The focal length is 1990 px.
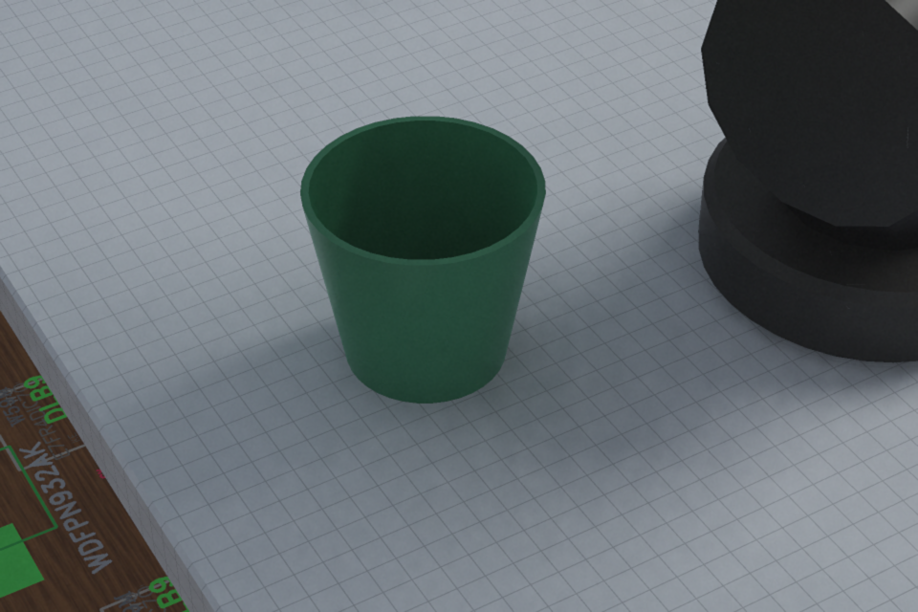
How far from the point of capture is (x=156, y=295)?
0.79m

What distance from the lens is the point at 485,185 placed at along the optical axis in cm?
74.7

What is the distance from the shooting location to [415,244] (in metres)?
0.77

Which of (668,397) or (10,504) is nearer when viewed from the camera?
(668,397)

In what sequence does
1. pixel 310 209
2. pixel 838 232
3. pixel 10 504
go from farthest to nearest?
pixel 10 504 > pixel 838 232 > pixel 310 209

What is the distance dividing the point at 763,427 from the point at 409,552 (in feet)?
0.47

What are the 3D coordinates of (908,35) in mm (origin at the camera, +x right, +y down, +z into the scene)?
(150, -90, 662)

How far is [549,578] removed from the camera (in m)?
0.67

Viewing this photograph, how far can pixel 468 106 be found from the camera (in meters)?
0.88

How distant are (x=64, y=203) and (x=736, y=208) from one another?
279 mm

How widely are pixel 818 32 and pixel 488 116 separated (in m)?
0.22

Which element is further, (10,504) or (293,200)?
(10,504)

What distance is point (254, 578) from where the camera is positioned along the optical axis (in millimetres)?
674

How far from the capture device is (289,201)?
2.727ft

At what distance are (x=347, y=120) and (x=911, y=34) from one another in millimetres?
293

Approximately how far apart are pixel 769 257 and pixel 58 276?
281 millimetres

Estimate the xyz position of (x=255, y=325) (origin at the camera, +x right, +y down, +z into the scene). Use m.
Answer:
(-0.079, 0.008, 0.772)

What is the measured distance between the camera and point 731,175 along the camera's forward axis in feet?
2.58

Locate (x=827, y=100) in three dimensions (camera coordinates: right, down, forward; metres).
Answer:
(0.130, -0.072, 0.700)

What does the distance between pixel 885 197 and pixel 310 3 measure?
1.132 feet

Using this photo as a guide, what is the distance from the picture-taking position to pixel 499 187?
74.2cm

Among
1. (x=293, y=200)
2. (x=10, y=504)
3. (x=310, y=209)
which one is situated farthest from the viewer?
(x=10, y=504)

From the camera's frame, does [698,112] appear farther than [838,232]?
Yes
